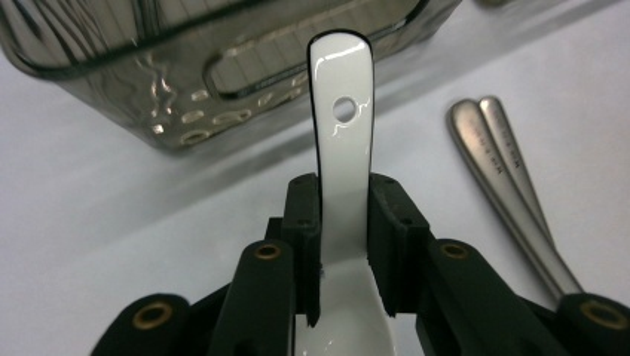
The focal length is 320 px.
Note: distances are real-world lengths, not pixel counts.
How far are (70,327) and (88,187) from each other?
0.182 feet

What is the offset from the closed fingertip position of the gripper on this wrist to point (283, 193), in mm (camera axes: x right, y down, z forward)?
(-24, -1, 31)

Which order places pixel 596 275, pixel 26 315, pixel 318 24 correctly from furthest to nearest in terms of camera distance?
1. pixel 596 275
2. pixel 26 315
3. pixel 318 24

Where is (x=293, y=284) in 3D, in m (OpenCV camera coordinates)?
(-0.004, 0.020, 0.061)

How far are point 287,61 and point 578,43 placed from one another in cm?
17.0

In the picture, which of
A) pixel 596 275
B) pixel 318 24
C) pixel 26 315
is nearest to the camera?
pixel 318 24

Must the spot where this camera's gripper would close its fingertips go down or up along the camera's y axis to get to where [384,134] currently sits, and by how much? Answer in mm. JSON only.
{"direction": "up", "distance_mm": 29}

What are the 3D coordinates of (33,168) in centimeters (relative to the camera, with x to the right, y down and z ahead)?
(-11.8, -0.4, 13.4)

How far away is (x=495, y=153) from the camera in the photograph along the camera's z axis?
0.515ft

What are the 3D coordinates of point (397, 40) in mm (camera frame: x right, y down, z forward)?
(36, -60, 141)

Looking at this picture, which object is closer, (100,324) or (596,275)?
(100,324)

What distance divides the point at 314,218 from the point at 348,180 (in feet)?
0.054

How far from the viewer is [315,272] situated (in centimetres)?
7.5

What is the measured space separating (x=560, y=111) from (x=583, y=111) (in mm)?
13

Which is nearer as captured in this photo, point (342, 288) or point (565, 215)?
point (342, 288)

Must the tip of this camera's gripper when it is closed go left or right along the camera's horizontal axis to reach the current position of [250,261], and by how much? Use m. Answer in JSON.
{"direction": "left", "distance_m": 0.023}

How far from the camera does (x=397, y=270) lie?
2.89 inches

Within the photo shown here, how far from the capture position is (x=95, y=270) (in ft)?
0.426

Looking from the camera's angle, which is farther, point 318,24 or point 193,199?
point 193,199

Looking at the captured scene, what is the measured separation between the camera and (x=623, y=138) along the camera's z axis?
168 millimetres

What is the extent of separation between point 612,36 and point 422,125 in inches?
4.95

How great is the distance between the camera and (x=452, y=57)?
0.165 m

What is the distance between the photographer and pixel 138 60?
0.072 meters

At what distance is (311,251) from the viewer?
0.241ft

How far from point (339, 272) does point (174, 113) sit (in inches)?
2.81

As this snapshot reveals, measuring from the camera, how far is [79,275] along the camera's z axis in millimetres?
129

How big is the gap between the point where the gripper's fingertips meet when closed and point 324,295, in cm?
3.7
